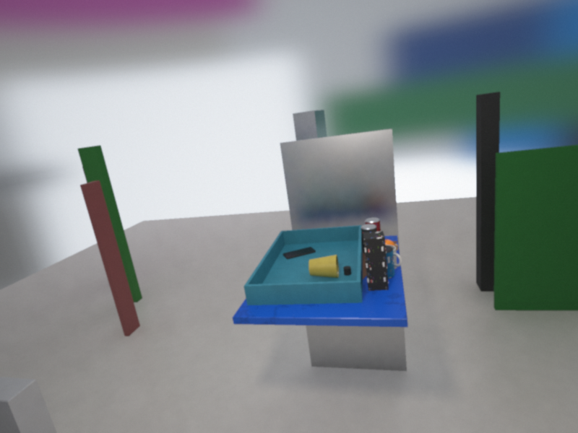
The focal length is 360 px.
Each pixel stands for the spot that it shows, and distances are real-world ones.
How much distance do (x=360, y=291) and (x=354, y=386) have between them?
3.907 feet

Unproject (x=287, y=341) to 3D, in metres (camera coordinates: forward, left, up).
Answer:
(2.592, 0.013, -0.906)

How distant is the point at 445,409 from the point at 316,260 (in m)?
1.18

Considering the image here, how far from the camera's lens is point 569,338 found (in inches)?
87.31

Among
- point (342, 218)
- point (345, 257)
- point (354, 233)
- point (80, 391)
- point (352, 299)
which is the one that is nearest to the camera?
point (352, 299)

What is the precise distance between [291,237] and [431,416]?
115.4 centimetres

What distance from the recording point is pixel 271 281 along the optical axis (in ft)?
4.68

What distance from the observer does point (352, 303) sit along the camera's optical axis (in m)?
1.18

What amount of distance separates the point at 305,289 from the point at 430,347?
5.026 ft

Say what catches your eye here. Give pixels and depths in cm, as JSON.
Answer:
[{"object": "phone", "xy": [299, 252], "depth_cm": 165.7}, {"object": "box", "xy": [376, 260], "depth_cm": 121.3}, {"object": "cup", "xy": [324, 266], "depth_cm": 133.9}]

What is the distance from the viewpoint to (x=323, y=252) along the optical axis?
163.8 cm

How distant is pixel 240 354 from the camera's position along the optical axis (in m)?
2.52

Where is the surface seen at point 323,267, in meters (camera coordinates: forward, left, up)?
(1.340, -0.128, -0.190)

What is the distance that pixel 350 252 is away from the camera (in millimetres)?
1594

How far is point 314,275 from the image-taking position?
53.80 inches

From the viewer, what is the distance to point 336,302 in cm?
119.5

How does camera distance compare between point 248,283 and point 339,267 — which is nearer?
point 248,283

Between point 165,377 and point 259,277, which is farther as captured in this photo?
point 165,377
